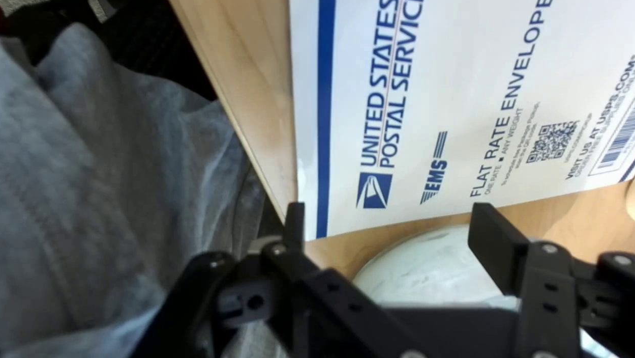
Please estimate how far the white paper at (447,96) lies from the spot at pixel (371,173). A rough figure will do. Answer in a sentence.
Taking depth into account, the white paper at (447,96) and the spot at pixel (371,173) are 52 millimeters apart.
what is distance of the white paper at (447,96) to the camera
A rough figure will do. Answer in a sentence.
The distance between the lens and the white paper at (447,96) is 174 millimeters.
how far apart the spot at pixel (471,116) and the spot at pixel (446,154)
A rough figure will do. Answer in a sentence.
The spot at pixel (471,116) and the spot at pixel (446,154) are 23 millimeters apart.
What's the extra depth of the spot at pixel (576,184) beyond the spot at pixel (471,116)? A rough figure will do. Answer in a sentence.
Relative to the camera, the spot at pixel (576,184) is deeper than the spot at pixel (471,116) by 60 millimeters.
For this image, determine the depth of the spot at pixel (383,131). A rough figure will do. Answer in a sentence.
The estimated depth of the spot at pixel (383,131) from the camera is 177 millimeters.
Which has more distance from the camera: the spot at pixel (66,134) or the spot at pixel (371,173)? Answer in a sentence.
Between the spot at pixel (371,173) and the spot at pixel (66,134), the object deeper in the scene is the spot at pixel (371,173).
